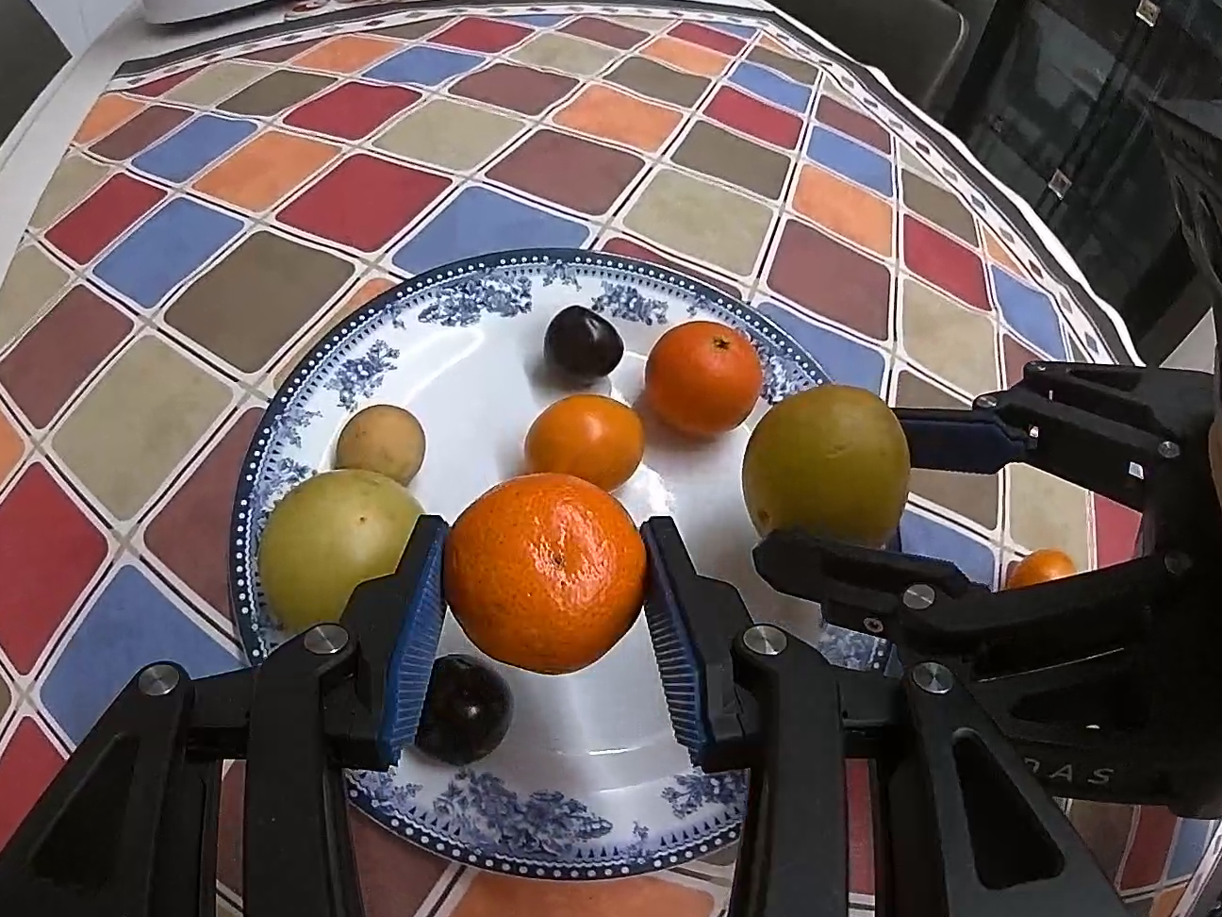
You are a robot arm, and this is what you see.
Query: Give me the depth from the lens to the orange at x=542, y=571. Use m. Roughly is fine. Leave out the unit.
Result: 0.10
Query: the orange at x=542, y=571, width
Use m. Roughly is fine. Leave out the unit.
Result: 0.04
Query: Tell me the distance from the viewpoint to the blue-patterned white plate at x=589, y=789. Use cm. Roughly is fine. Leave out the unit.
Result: 13
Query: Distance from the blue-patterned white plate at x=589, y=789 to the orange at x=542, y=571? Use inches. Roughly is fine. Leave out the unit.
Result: 3
